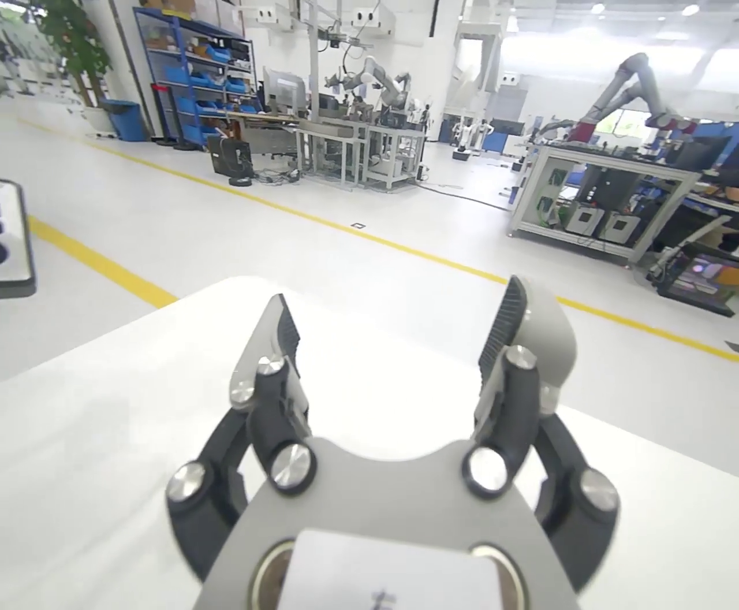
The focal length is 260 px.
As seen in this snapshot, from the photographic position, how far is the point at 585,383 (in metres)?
1.265

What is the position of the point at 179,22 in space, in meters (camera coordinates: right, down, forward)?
(-2.699, -3.341, 3.246)

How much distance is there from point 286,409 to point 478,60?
749.6 centimetres

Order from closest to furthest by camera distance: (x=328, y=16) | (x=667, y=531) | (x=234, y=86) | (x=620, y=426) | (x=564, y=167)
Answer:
(x=667, y=531), (x=620, y=426), (x=564, y=167), (x=328, y=16), (x=234, y=86)

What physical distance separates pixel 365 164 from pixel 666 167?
10.661 ft

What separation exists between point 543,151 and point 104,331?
342.7cm

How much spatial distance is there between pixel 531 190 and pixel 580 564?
10.487ft

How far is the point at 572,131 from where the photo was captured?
2608 millimetres

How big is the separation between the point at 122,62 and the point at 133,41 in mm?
359

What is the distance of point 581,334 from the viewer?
158.5 cm

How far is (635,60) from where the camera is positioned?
222.7 centimetres

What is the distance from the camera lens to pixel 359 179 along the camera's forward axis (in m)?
3.986

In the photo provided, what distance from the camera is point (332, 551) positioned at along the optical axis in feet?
0.143

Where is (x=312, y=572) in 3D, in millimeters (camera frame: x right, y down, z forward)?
(-13, 47, 42)

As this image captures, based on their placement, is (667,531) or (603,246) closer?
(667,531)

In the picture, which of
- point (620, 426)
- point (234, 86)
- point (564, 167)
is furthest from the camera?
point (234, 86)

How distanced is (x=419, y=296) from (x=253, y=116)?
3374 millimetres

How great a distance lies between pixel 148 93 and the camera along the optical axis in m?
3.593

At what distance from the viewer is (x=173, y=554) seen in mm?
194

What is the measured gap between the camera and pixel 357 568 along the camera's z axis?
42 millimetres

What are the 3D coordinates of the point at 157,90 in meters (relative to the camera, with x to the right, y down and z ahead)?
(-3.276, -2.723, 3.589)

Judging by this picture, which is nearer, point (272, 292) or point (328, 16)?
point (272, 292)

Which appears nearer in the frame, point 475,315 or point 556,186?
point 475,315
